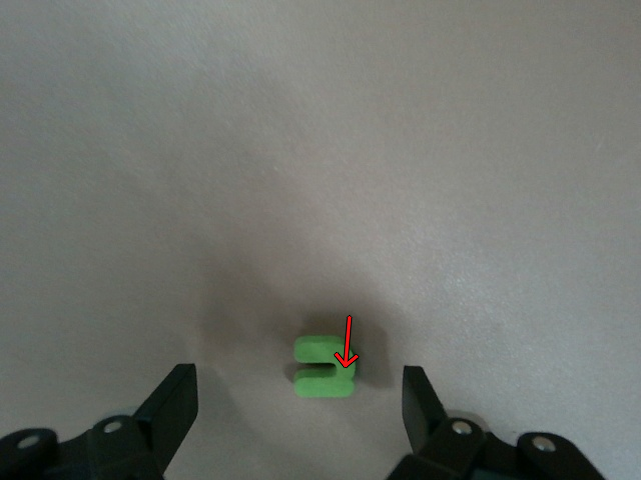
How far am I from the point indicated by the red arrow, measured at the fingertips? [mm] About 28mm from the point indicated by the red arrow.
